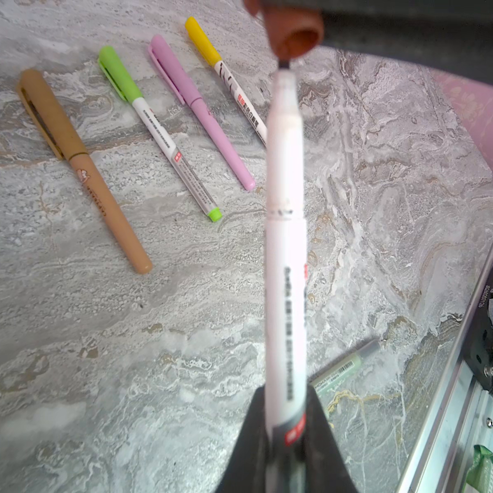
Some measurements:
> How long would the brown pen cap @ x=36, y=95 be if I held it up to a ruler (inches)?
Around 2.3 in.
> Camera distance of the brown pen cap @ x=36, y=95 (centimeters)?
Around 17.1 cm.
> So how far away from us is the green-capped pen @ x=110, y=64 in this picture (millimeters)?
Around 201 mm.
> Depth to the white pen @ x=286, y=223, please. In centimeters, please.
Around 6.1 cm.
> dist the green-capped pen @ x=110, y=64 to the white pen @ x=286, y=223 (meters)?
Around 0.223 m.
